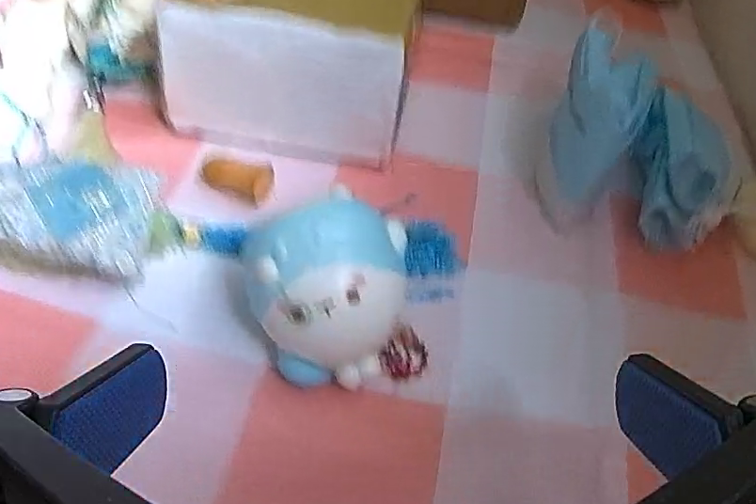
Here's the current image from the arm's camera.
Q: If a sorter got both items wrong, which would it have put in the 'small' bin: the cardboard box seen at x=300, y=68 or the blue plush toy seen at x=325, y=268?
A: the cardboard box
Q: Lit by the same flash from equal distance, which of the blue plush toy or the cardboard box seen at x=300, y=68 would block more of the light?
A: the cardboard box
